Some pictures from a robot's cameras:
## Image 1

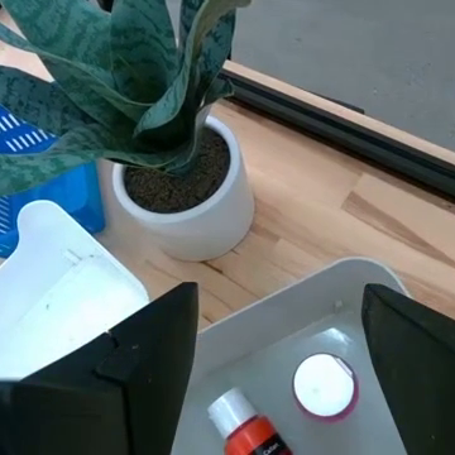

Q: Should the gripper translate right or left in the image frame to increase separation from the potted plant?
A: Right.
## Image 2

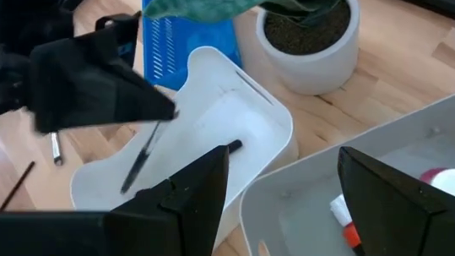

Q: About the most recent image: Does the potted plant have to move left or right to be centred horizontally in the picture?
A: Left.
